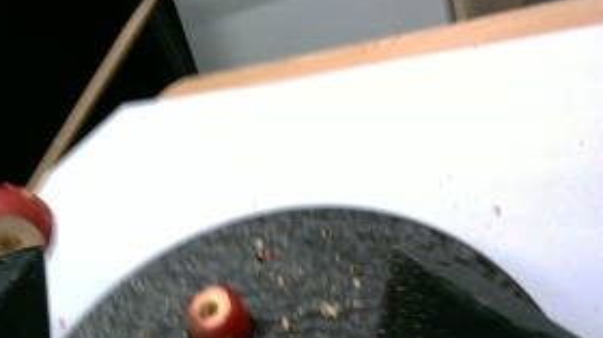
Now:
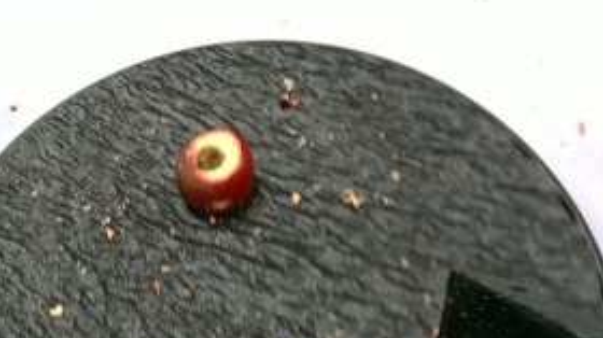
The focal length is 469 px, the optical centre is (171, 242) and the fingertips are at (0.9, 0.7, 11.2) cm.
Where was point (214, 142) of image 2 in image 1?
[209, 296]
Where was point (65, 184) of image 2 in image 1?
out of view
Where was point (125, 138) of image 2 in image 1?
[146, 317]
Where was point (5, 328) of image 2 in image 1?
out of view
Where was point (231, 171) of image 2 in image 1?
[226, 314]
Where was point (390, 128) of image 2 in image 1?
[342, 250]
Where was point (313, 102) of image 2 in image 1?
[281, 251]
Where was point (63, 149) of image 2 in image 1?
out of view
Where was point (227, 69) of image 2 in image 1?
[212, 247]
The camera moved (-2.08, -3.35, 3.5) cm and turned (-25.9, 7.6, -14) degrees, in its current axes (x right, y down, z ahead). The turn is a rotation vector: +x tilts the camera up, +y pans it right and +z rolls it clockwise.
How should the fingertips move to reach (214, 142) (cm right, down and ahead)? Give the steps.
In image 1: (209, 296)
Lens distortion: small
Without the rotation = (209, 296) rotated by (25.9, -7.6, 14) degrees = (159, 80)
Disparity in y = 80 - 142 = -62 px
Pixels from centre = 80 - 242 = -162 px
Depth = (focal length * move down - pixels from centre * move ahead) / disparity = (469 * (-3.35) - (-162) * 3.5) / (-62) = (-1571.15 - (-567)) / (-62) = -1004.15 / (-62) = 16.2 cm
Right of the camera = (x - centre x) * depth / focal length = (214 - 171) * 16.2 / 469 = 1.5 cm
Down from the camera = (y - centre y) * depth / focal length = (142 - 242) * 16.2 / 469 = -3.5 cm
From the fingertips = (right, down, depth) - fingertips = (1.5, -3.5, 16.2) - (0.9, 0.7, 11.2) = (0.6, -4.2, 5.0) cm
If I closed now, would that point be between the fingertips? no
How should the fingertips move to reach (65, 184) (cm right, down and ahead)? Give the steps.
In image 1: out of view, so can't triangulate
Estimated depth: about 18.9 cm
Right of the camera = (x - centre x) * depth / focal length = (65 - 171) * 18.9 / 469 = -4.3 cm
Down from the camera = (y - centre y) * depth / focal length = (184 - 242) * 18.9 / 469 = -2.3 cm
From the fingertips = (right, down, depth) - fingertips = (-4.3, -2.3, 18.9) - (0.9, 0.7, 11.2) = (-5.2, -3.0, 7.7) cm
If I closed now, would that point be between the fingertips? no
